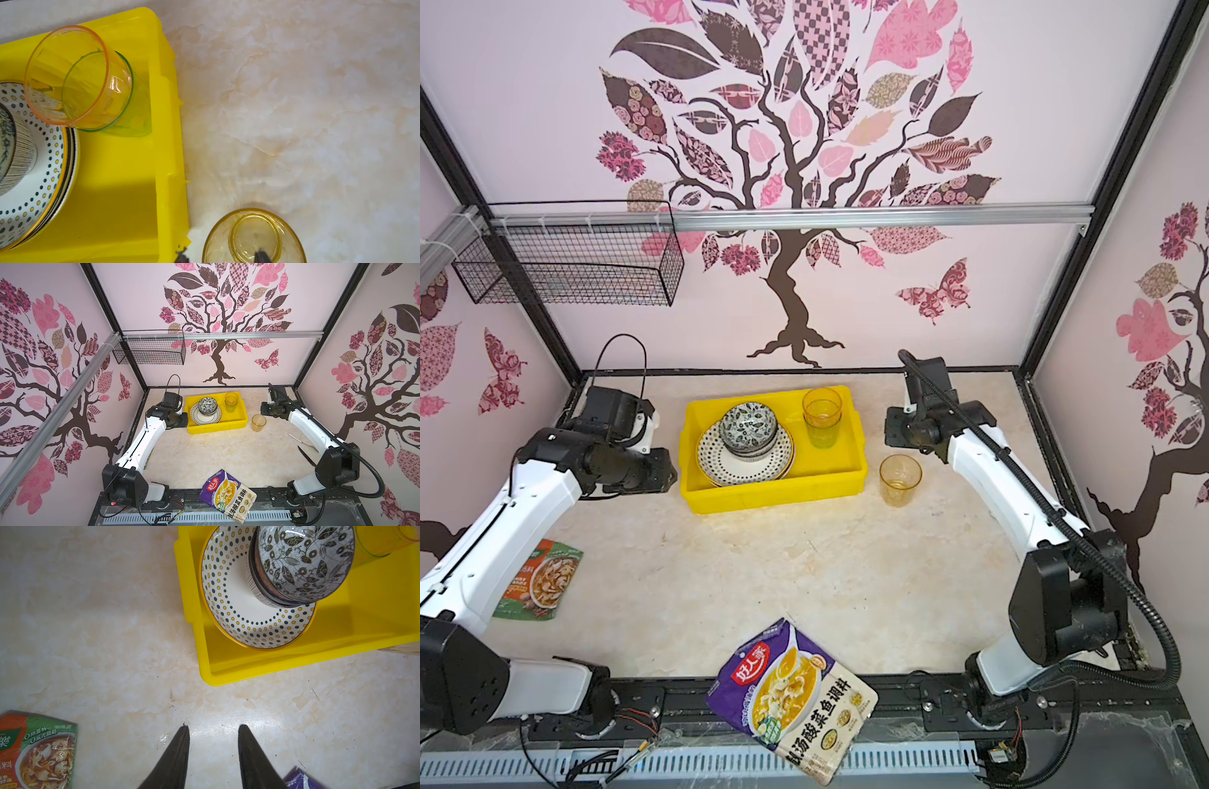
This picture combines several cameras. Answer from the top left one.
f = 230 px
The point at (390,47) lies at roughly 27.5cm from the camera.
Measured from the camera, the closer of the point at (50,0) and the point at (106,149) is the point at (106,149).
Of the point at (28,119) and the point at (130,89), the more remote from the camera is the point at (28,119).
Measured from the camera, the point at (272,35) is 31.2cm away.
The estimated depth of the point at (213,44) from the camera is 32.9cm.
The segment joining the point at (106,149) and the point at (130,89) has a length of 13.5cm.
